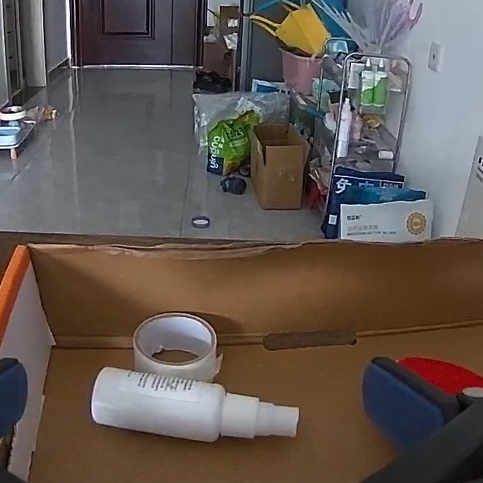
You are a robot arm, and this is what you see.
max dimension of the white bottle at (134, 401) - 0.10 m
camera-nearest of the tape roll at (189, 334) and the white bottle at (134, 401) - The white bottle
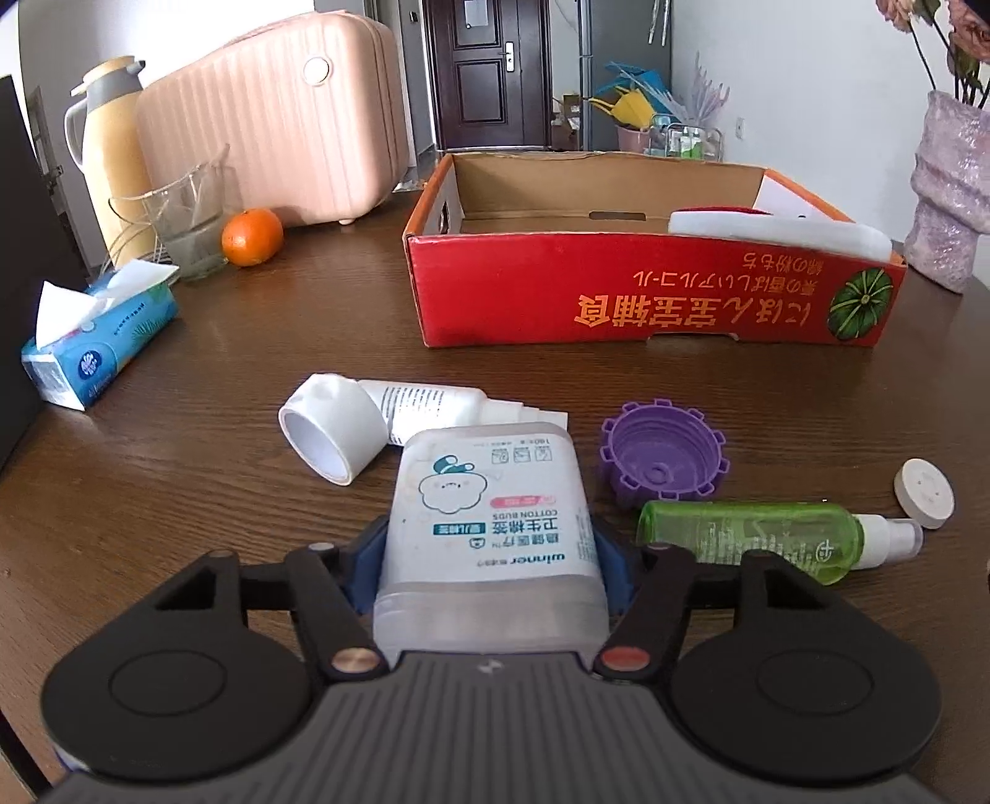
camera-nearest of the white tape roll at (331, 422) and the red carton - The white tape roll
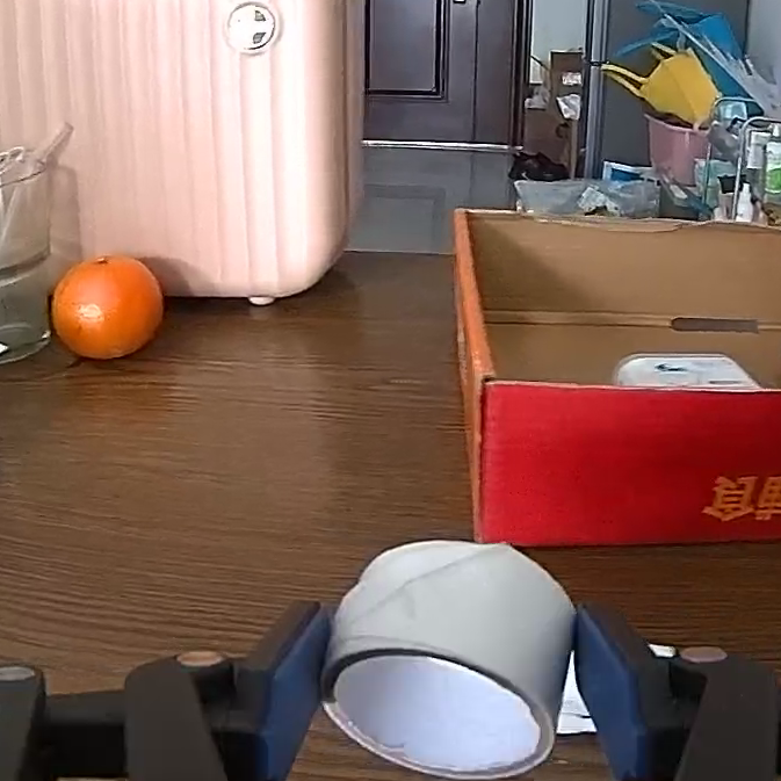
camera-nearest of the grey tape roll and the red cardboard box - The grey tape roll
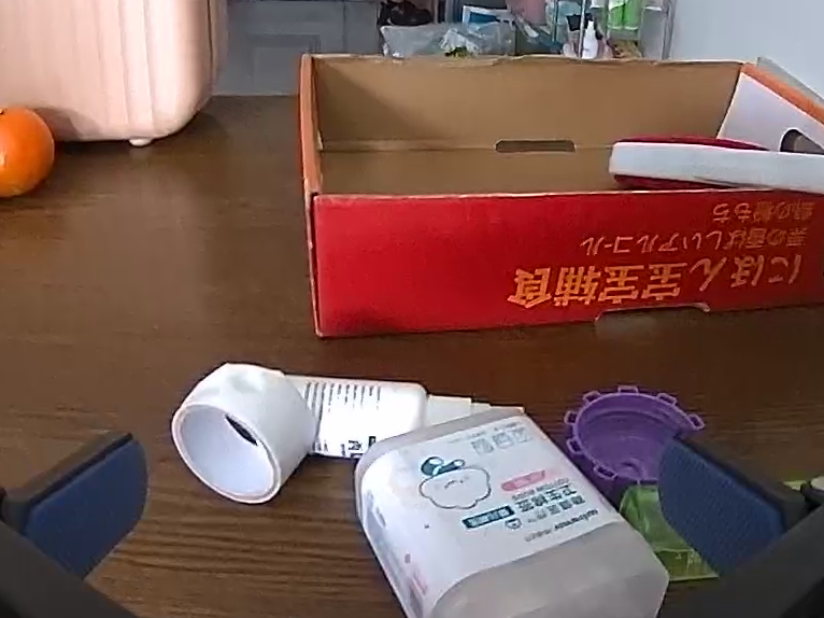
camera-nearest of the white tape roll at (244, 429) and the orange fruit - The white tape roll
